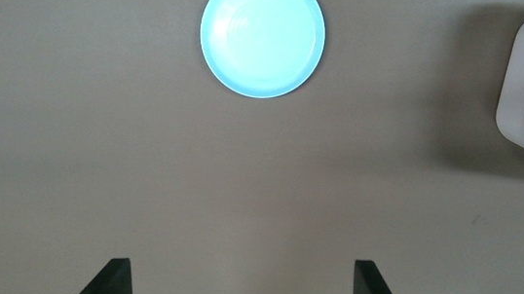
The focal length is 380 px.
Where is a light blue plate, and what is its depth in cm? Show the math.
Position in the image: (261, 26)
Opposite edges: (201, 34), (324, 34)
Span in pixels = 324 - 201 = 123 px
Real span ≈ 18.5 cm
Depth = focal length × real span / span in pixels = 380 × 18.5 / 123 = 57.2 cm
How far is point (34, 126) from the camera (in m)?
0.633
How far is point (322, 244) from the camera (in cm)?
64.8
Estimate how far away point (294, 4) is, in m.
0.553
